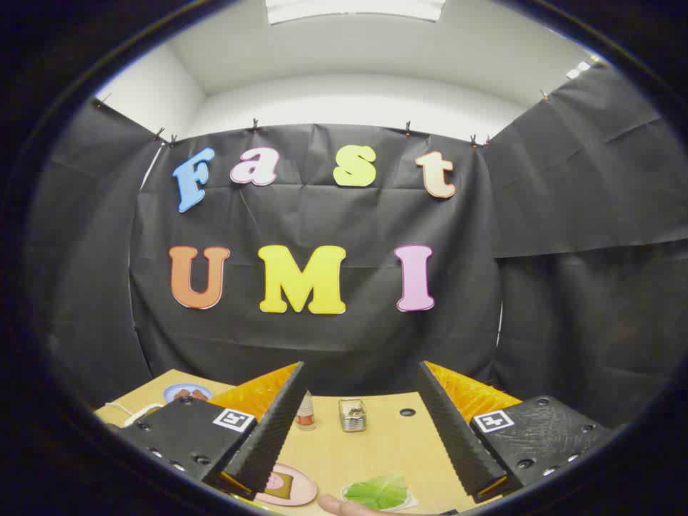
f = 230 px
farther one between the point at x=219, y=306 and the toaster seen at x=352, y=415: the point at x=219, y=306
depth reading for the point at x=322, y=257: 92.8 centimetres
the point at x=529, y=216 camera range: 73.4 centimetres
the toaster seen at x=352, y=415 → the point at x=294, y=123 length: 144.5 centimetres
the point at x=550, y=202 range from camera: 61.5 centimetres
the point at x=328, y=100 z-depth: 105.2 centimetres
the point at x=294, y=123 distance from lens: 101.6 centimetres
lens-to-point at x=542, y=388 distance: 47.3 centimetres
